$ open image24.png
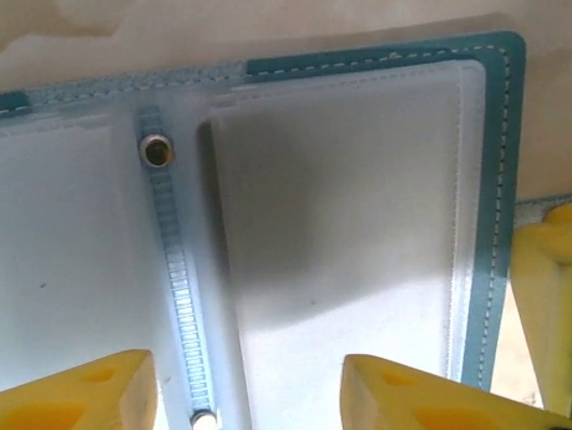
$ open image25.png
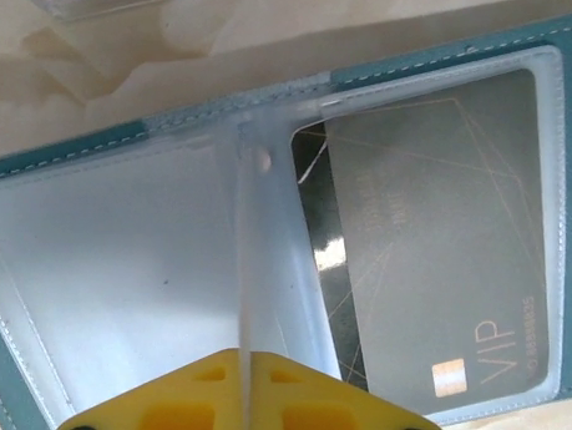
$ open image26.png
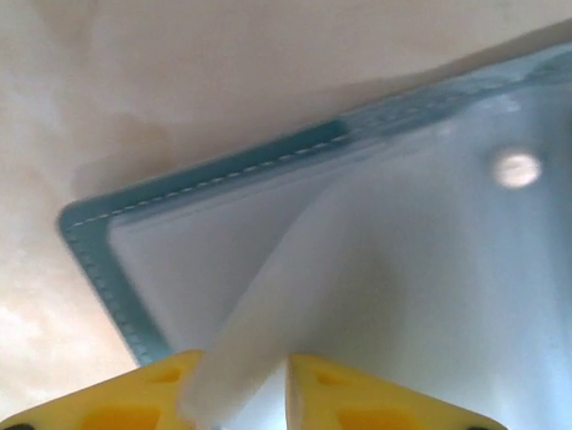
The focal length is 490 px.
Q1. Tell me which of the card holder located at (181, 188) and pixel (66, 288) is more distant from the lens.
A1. The more distant is pixel (66, 288).

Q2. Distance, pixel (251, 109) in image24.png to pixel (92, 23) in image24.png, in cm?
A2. 3.5 centimeters or so.

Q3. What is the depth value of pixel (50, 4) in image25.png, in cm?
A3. 11.1 centimeters.

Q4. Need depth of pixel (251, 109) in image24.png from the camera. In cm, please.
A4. Roughly 10.1 centimeters.

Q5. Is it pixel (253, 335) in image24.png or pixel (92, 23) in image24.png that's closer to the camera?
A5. That would be pixel (92, 23) in image24.png.

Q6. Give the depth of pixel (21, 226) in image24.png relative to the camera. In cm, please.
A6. Depth: 9.8 centimeters.

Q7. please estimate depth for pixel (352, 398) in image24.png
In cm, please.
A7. Maybe 8.8 centimeters.

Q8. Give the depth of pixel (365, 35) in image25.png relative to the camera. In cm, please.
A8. The camera is 11.4 centimeters from pixel (365, 35) in image25.png.

